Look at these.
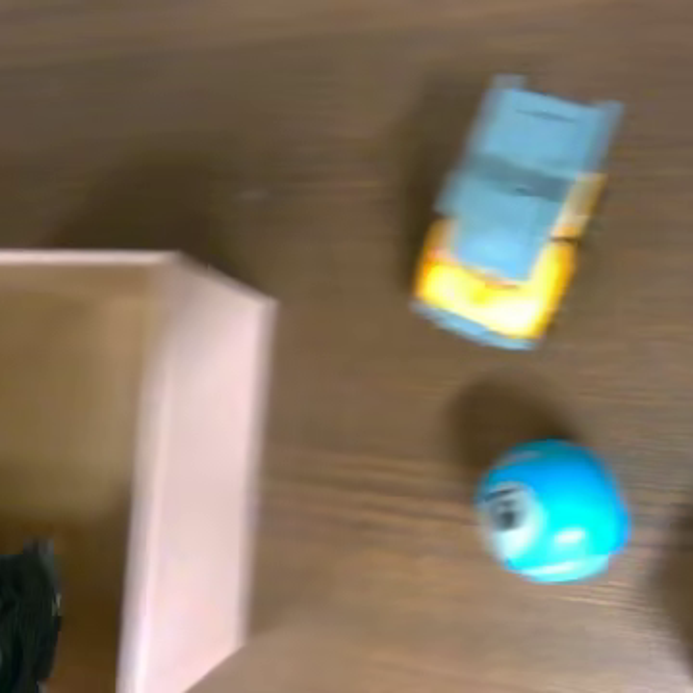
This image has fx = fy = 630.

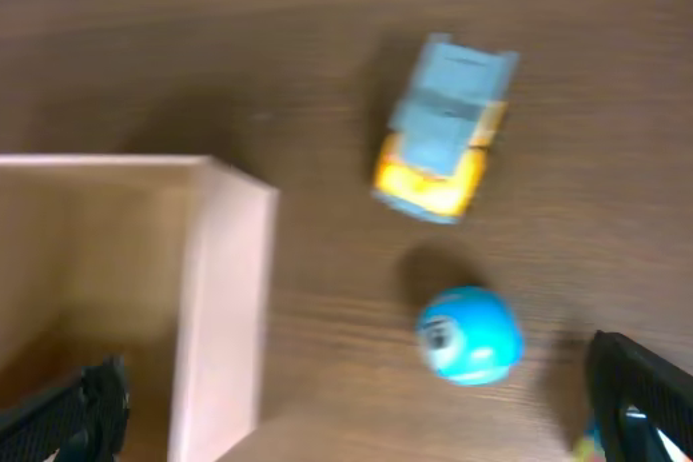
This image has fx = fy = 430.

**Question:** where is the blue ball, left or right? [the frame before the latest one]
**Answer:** right

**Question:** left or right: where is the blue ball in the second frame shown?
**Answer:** right

